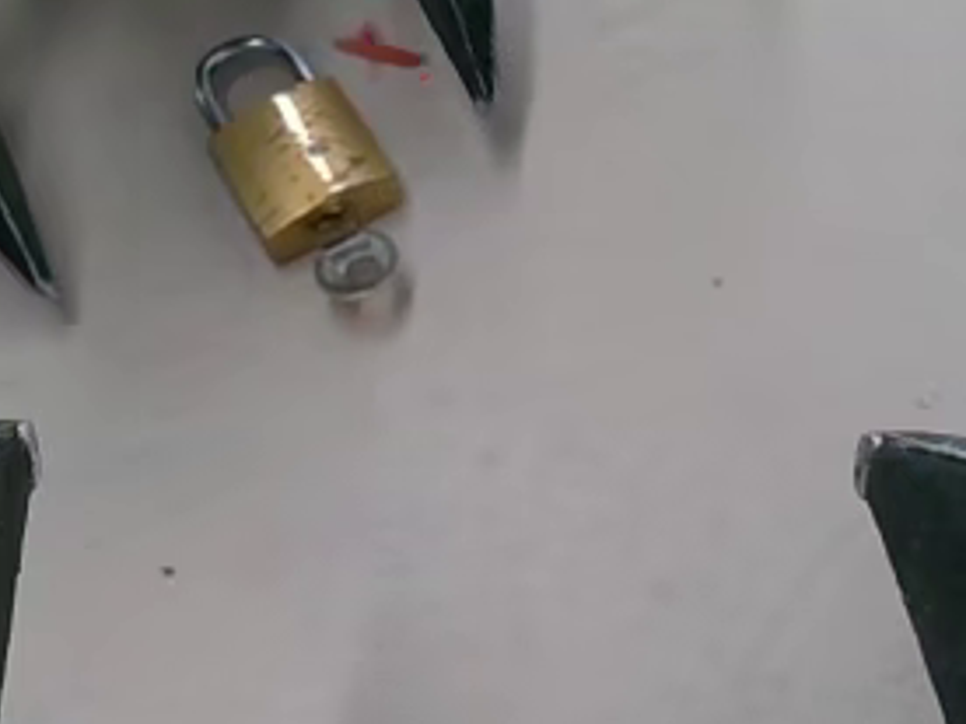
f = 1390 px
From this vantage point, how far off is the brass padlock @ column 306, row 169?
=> 0.202 m
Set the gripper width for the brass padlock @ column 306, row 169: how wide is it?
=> 0.022 m
